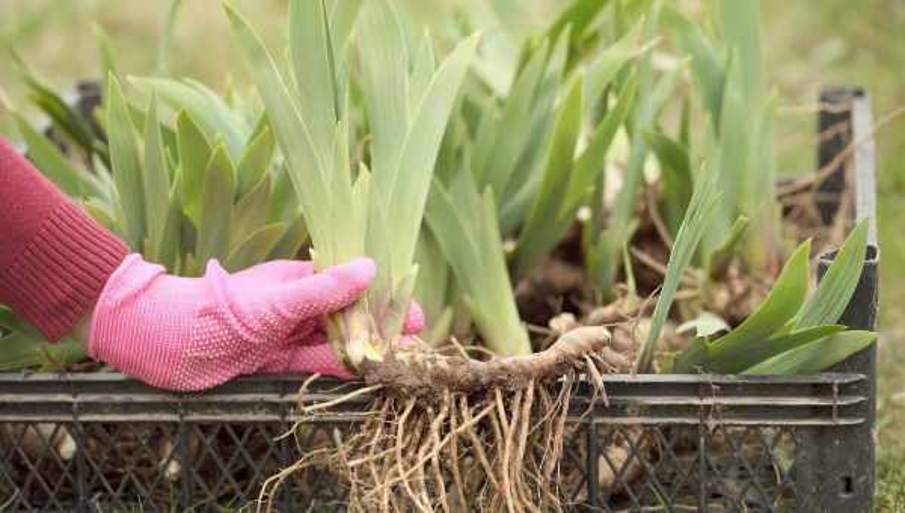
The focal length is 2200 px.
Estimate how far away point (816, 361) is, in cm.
122.4
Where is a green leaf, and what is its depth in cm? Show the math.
Location: (414, 151)
Edges: (389, 272), (462, 43)
Apparent span = sqrt((462 - 389)^2 + (272 - 43)^2) = 240 px
Physical span: about 13.8 cm
Distance = focal length * physical span / apparent span = 2200 * 13.8 / 240 = 126.5 cm
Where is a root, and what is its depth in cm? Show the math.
Location: (484, 371)
Edges: (367, 380), (620, 362)
Apparent span = sqrt((620 - 367)^2 + (380 - 362)^2) = 254 px
Physical span: about 13.8 cm
Distance = focal length * physical span / apparent span = 2200 * 13.8 / 254 = 119.5 cm
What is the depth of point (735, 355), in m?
1.240
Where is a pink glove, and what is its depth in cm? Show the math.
Location: (223, 322)
Edges: (91, 331), (417, 307)
Apparent span = sqrt((417 - 91)^2 + (331 - 307)^2) = 327 px
Physical span: about 18.4 cm
Distance = focal length * physical span / apparent span = 2200 * 18.4 / 327 = 123.8 cm
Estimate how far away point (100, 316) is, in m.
1.253
